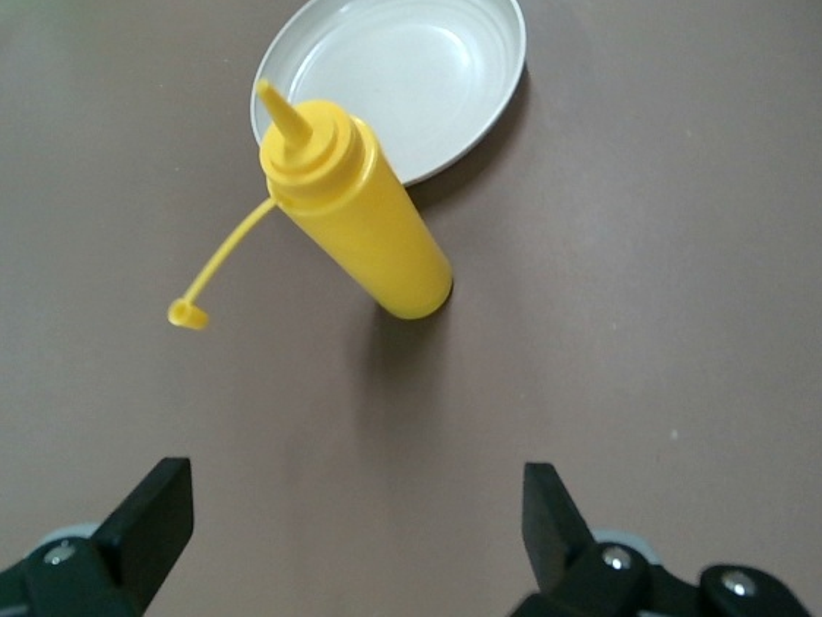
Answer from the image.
(1) How far across, left or right, is the yellow bottle from the jaws?
Solution: Left: 1.3 centimeters.
(2) How far above or below the gripper's pointing line is the plate at (414, 43) in the wrist camera image?
Solution: Up: 19.3 centimeters.
(3) Which vertical adjustment, up or down in the camera picture, aims the jaws straight at the yellow bottle?
Solution: Up.
(4) Tell me how much farther the gripper must advance to line up with the yellow bottle.
Solution: ~5.2 centimeters.
(5) Along the approach direction, how far is the plate at (414, 43) past the fingertips?
Solution: ~26.7 centimeters.
